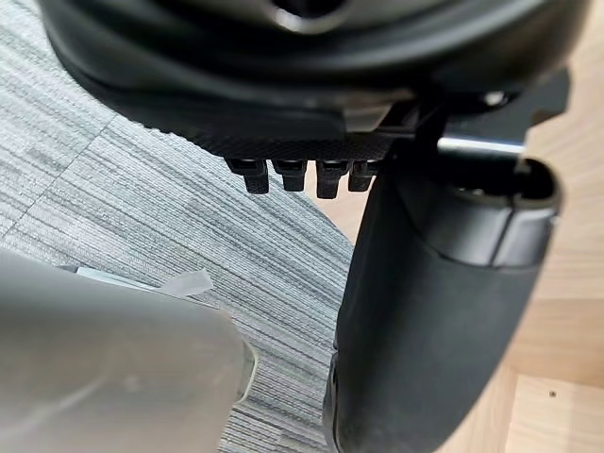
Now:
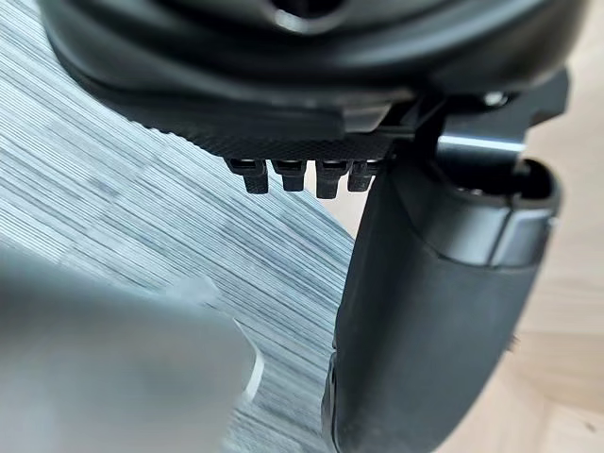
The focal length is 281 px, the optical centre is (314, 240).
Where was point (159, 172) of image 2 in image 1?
[109, 143]
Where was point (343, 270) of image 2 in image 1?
[318, 250]
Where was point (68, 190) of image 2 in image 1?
[4, 162]
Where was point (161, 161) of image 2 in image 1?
[112, 131]
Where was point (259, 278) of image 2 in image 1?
[229, 260]
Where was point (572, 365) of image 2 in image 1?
[537, 332]
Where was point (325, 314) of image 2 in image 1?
[299, 295]
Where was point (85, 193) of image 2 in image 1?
[24, 167]
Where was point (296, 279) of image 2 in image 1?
[269, 260]
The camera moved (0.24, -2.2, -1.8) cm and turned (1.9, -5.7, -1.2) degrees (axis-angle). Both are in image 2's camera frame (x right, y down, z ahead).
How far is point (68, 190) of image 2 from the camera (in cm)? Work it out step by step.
Same point in image 1: (4, 162)
Lens distortion: too large to triangulate
Depth by eye ≈ 42.0 cm
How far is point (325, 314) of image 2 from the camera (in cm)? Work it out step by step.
Same point in image 1: (299, 295)
Lens distortion: small
Without the rotation = (299, 295) rotated by (-1.9, 5.7, 1.2) degrees = (326, 305)
Parallax in y = 305 - 314 = -9 px, too small to triangulate
Depth by eye ≈ 53.5 cm
